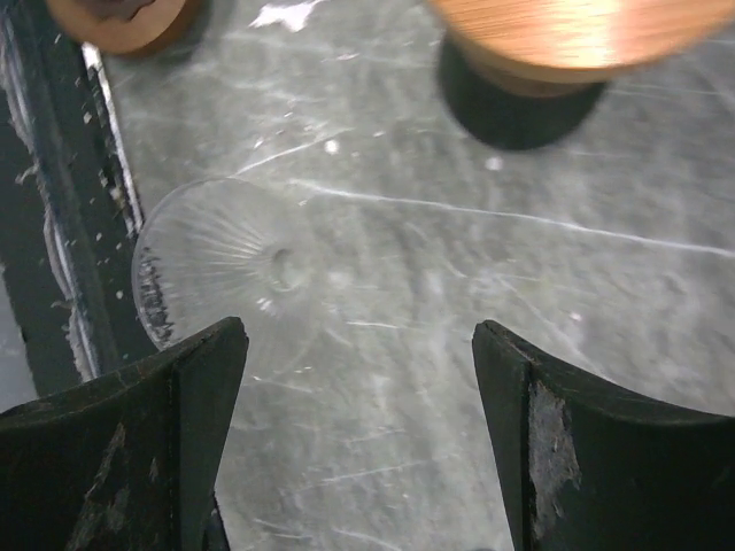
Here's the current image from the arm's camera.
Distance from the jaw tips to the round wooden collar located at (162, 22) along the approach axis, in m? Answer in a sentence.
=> The forward distance from the fingertips along the tool axis to the round wooden collar located at (162, 22) is 0.187 meters.
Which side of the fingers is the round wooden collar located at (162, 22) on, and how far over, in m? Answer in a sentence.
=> Compared with the fingertips, the round wooden collar located at (162, 22) sits off to the side by 0.118 meters to the left.
